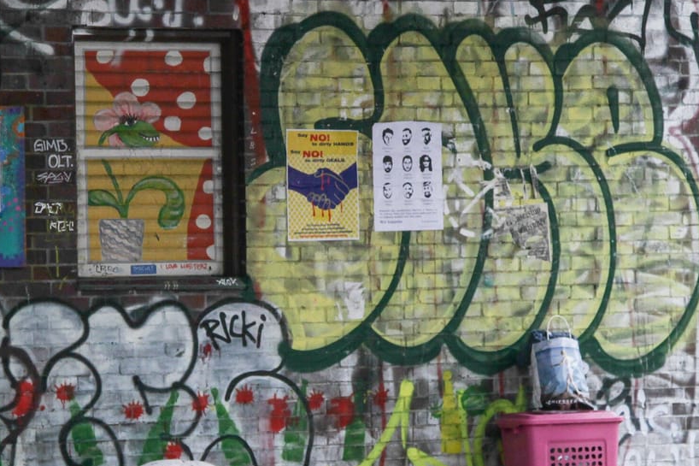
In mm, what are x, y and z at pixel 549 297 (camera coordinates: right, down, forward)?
(1073, 345, 9684)

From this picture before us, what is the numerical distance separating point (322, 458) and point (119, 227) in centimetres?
157

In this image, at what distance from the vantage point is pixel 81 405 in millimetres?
8712

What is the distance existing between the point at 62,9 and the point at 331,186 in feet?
5.37

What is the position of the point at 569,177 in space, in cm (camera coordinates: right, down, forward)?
(118, -30, 971)

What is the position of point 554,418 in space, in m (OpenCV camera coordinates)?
(1.05, 0.95, 9.20)

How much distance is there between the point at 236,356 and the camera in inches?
355

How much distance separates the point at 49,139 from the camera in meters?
8.69

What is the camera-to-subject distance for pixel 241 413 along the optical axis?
355 inches

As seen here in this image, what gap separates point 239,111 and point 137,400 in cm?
154

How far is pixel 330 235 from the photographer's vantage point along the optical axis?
30.3 feet

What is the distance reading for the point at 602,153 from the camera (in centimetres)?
978

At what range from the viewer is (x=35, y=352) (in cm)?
863

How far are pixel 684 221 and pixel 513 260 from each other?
1.04 m

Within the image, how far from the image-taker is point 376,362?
9313 millimetres

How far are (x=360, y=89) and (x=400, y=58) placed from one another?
0.28 m

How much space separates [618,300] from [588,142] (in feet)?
2.88

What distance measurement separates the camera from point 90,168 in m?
8.87
